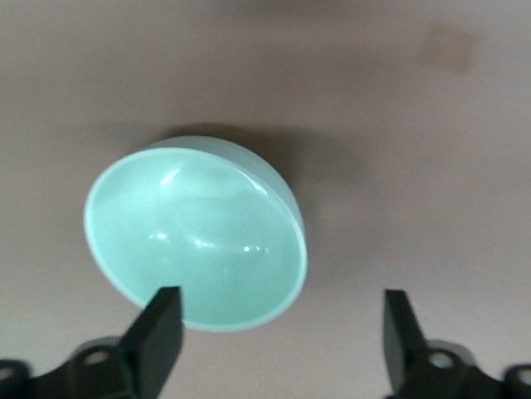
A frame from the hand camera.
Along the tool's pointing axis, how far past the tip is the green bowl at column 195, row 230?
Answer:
13.3 centimetres
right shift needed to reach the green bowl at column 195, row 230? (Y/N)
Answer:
N
